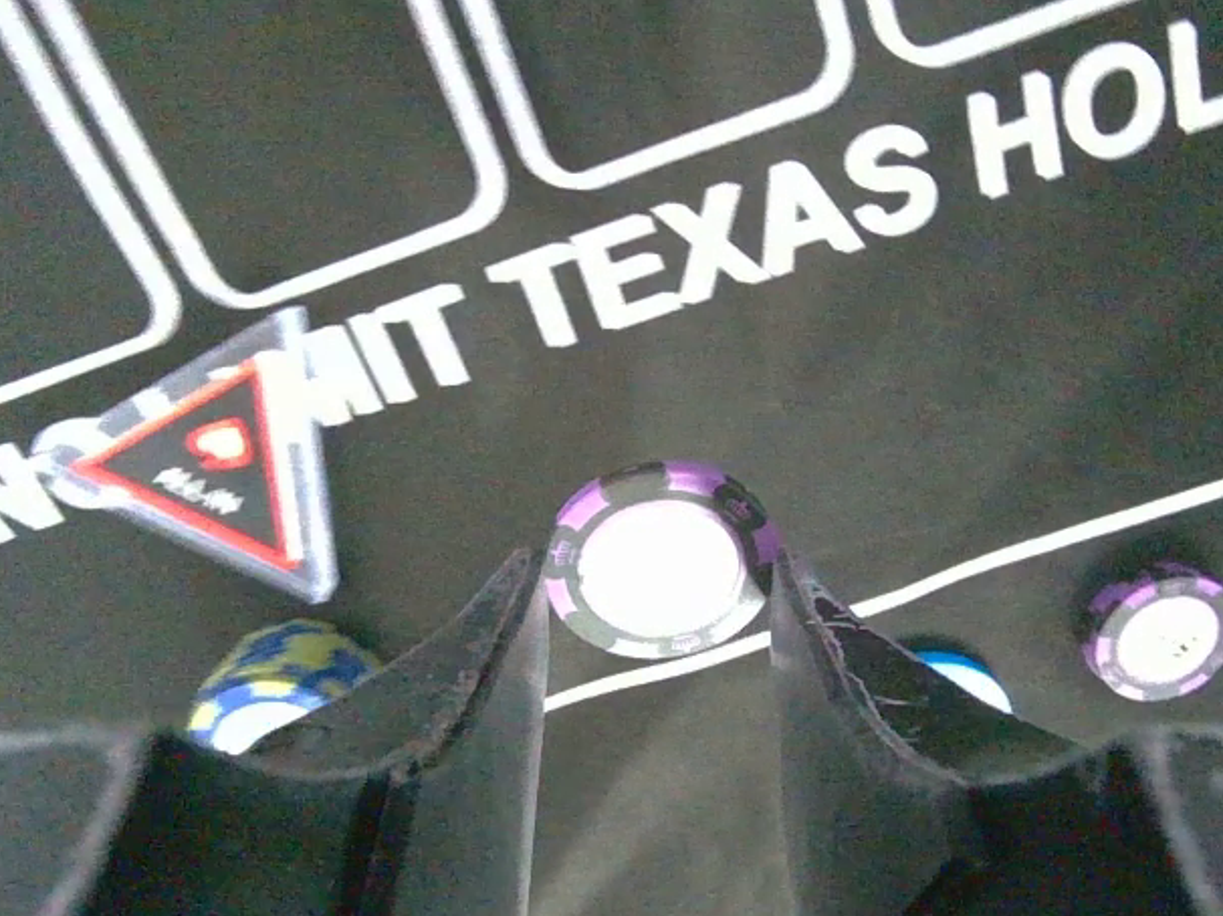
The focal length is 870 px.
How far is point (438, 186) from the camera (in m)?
0.187
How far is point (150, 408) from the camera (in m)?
0.194
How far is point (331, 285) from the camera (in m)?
0.193
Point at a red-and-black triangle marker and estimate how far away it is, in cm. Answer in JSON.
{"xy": [194, 463], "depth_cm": 19.8}
